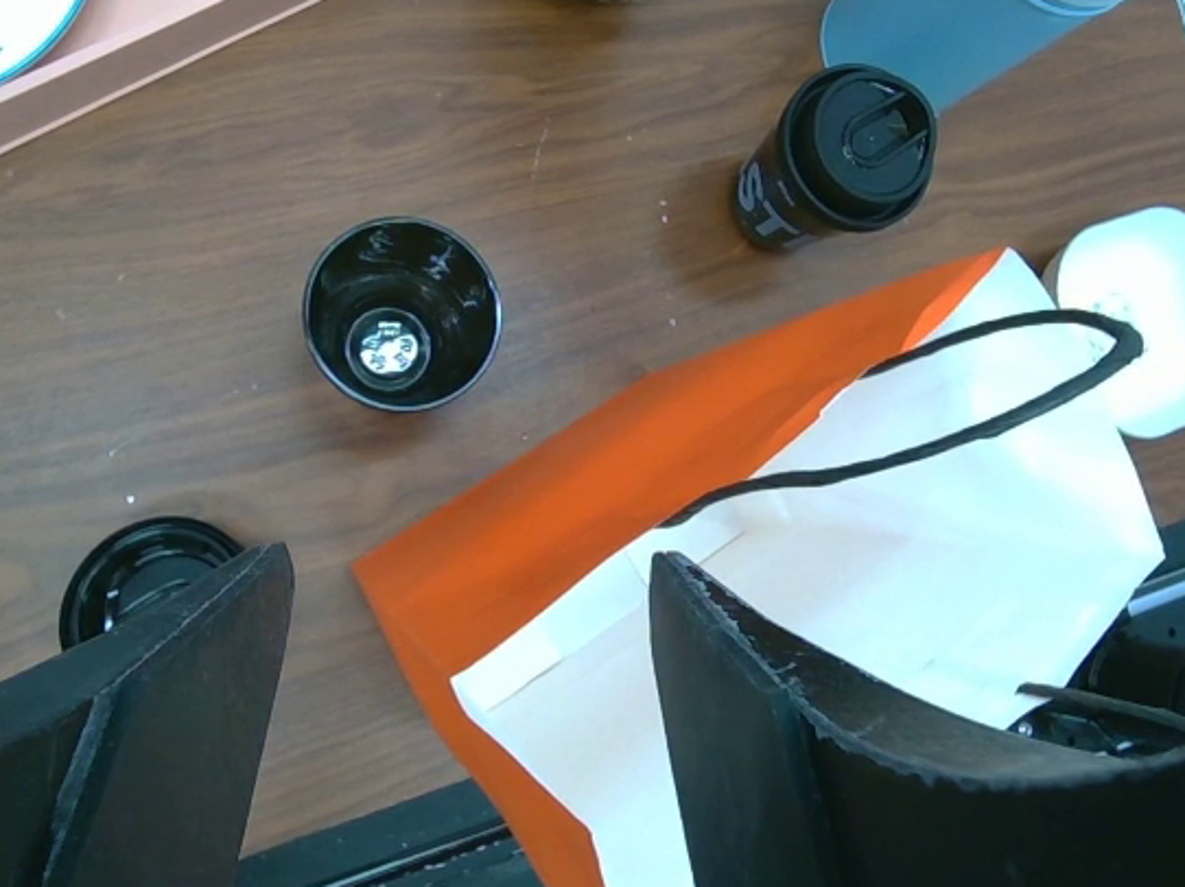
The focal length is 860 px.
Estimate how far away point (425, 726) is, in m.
0.465
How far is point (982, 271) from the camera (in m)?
0.251
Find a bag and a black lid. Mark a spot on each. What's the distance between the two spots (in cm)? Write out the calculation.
Bag: pixel (965, 571), depth: about 26.4 cm
Black lid: pixel (154, 558), depth: about 41.2 cm
Gap in the image plane: about 31.7 cm
Depth gap = 41.2 - 26.4 = 14.8 cm
Distance = sqrt(gap in the image plane^2 + depth gap^2) = sqrt(31.7^2 + 14.8^2) = 35.0 cm
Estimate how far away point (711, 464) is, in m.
0.247
